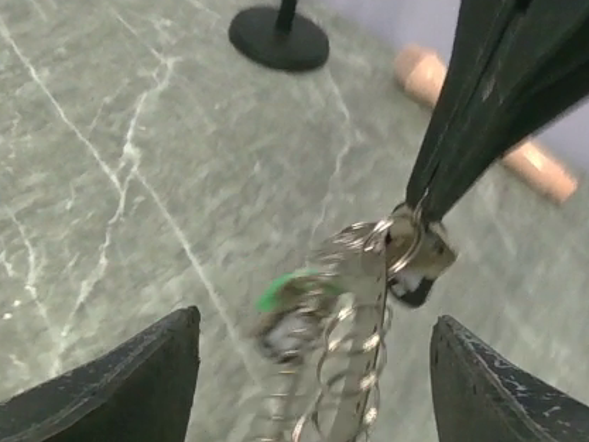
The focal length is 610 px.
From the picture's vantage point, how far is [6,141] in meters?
0.485

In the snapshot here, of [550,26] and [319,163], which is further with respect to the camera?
[319,163]

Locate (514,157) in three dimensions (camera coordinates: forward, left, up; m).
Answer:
(0.609, -0.225, 0.065)

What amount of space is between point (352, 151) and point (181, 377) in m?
0.464

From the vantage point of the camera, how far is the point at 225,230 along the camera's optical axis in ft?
1.554

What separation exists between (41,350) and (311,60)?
410 mm

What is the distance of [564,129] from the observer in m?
0.695

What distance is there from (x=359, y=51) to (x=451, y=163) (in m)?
0.578

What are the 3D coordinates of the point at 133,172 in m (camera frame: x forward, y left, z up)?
(0.495, 0.126, 0.037)

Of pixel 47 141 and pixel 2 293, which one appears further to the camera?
pixel 47 141

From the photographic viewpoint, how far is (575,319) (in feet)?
1.622

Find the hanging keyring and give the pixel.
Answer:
(324, 405)

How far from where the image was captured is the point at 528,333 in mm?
471

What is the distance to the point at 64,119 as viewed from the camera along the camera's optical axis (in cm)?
51.8

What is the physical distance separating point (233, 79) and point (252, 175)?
0.451 ft

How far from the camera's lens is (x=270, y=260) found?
1.519 ft

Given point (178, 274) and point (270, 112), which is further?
point (270, 112)

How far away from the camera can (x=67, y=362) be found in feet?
1.220
